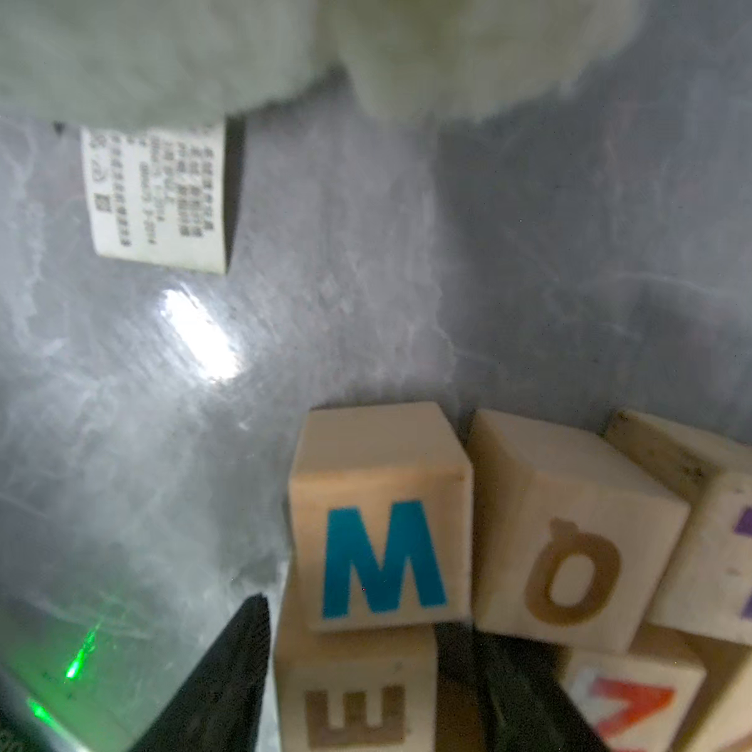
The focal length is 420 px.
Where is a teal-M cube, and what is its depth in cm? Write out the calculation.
Location: (381, 520)
Edge pixels: (291, 522), (472, 511)
Apparent size = sqrt((472 - 291)**2 + (522 - 511)**2) = 181 px
Physical size ~ 2.9 cm
Distance = focal length * physical size / apparent size = 420 * 2.9 / 181 = 6.7 cm
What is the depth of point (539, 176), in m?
0.081
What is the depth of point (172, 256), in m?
0.081
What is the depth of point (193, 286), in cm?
8.4
